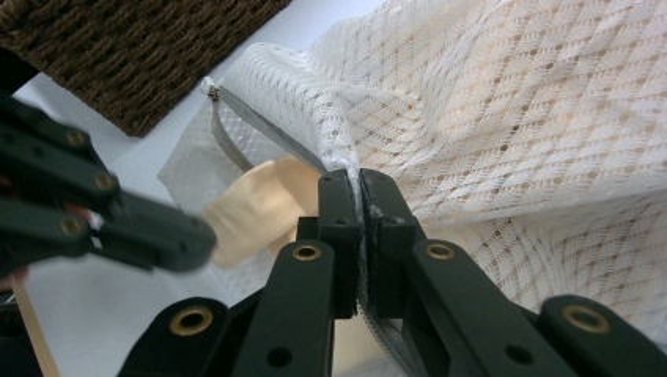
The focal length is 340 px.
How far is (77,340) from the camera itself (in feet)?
0.753

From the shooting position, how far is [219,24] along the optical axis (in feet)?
0.977

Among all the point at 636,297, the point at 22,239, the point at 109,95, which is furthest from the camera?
the point at 109,95

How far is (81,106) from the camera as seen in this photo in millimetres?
361

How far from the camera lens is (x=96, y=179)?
128mm

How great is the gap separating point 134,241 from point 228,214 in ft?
0.167

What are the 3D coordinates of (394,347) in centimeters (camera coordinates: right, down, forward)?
(1.5, 3.9, 8.3)

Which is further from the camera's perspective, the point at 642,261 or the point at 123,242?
the point at 642,261

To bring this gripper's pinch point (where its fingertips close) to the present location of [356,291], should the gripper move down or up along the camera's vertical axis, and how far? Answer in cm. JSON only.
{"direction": "down", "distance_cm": 1.8}

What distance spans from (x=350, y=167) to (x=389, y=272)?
0.134 ft

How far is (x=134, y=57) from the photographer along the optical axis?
267mm

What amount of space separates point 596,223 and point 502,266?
49 mm

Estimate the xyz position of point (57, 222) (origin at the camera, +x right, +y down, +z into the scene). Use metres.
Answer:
(-0.093, 0.012, 0.115)

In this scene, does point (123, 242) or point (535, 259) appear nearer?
point (123, 242)

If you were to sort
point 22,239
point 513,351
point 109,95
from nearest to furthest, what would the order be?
point 513,351, point 22,239, point 109,95

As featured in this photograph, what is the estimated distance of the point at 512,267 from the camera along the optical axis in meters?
0.164

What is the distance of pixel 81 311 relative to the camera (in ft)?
0.787

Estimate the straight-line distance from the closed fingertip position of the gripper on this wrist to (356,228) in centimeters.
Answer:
3.4

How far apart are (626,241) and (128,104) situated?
343mm

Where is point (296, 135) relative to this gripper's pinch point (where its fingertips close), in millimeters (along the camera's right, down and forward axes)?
(-24, -28, 31)

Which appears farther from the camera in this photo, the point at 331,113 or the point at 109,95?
the point at 109,95

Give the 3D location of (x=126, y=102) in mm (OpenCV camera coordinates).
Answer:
(-170, -70, 280)

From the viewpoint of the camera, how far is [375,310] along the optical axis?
0.274 ft

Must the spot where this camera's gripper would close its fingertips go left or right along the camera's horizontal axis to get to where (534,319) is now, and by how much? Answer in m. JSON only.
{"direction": "right", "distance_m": 0.026}

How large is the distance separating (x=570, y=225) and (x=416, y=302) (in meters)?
0.137

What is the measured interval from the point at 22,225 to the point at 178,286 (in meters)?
0.126

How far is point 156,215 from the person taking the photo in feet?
0.449
